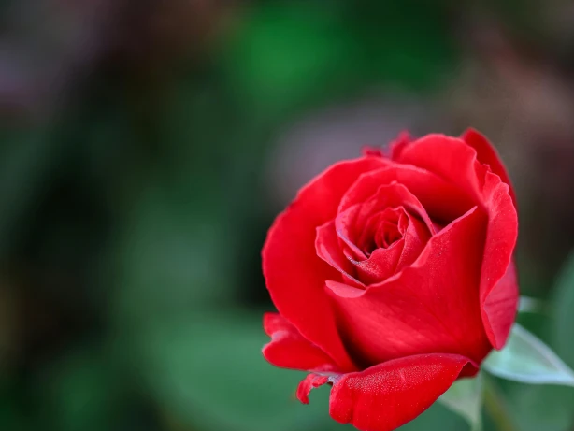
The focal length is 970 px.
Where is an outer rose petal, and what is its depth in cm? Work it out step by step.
Pixel: (492, 202)
Edges: (447, 136), (505, 342)
Span in the image = √((505 − 447)² + (342 − 136)²) = 214 px
Physical span ≈ 4.3 cm
Distance = focal length × physical span ÷ span in the image = 970 × 4.3 ÷ 214 = 19.5 cm
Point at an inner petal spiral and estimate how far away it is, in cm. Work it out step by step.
Pixel: (376, 236)
Edges: (328, 262), (423, 209)
Span in the image = √((423 − 328)² + (262 − 209)²) = 109 px
Physical span ≈ 2.3 cm
Distance = focal length × physical span ÷ span in the image = 970 × 2.3 ÷ 109 = 20.5 cm
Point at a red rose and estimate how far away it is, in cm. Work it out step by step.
Pixel: (394, 276)
Edges: (307, 402), (478, 133)
Span in the image = √((478 − 307)² + (402 − 133)²) = 319 px
Physical span ≈ 6.6 cm
Distance = focal length × physical span ÷ span in the image = 970 × 6.6 ÷ 319 = 20.1 cm
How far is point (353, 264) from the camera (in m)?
0.20
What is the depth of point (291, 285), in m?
0.21
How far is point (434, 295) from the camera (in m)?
0.19
